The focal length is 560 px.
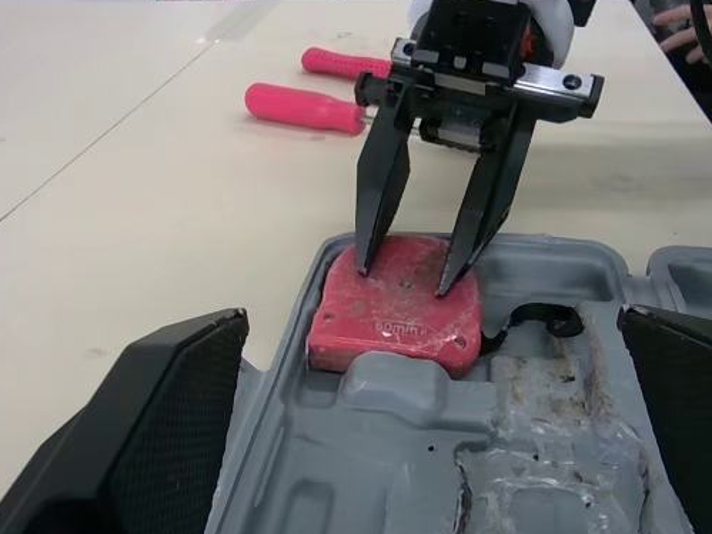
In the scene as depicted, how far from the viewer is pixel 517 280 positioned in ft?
0.718

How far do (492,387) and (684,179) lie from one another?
0.200m

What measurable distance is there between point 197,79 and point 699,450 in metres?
0.475

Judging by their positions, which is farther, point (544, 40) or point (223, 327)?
point (544, 40)

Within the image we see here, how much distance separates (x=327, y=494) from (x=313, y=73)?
38.0cm

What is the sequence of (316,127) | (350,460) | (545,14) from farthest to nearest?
(316,127), (545,14), (350,460)

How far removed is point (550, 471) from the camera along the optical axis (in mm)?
155

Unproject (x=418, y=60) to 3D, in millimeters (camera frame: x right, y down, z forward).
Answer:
(22, -71, 195)

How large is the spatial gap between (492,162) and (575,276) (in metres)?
0.056

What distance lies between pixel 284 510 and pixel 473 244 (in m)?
0.105

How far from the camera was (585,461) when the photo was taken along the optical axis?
0.512 feet

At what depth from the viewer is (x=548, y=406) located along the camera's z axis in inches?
6.79

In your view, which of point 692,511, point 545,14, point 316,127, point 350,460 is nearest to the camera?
point 692,511

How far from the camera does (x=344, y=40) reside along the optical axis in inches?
20.66

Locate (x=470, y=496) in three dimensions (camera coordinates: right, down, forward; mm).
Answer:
(31, 62, 148)

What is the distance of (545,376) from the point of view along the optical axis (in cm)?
18.2

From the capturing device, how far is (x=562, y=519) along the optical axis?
0.474 ft

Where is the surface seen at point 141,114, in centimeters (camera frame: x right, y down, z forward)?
(-15.7, -11.1, 42.3)

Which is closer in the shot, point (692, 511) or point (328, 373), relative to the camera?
point (692, 511)

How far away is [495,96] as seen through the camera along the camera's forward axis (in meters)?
0.196

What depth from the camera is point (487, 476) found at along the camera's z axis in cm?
15.6

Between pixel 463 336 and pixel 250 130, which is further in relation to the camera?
pixel 250 130

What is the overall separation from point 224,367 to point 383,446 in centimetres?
8.9
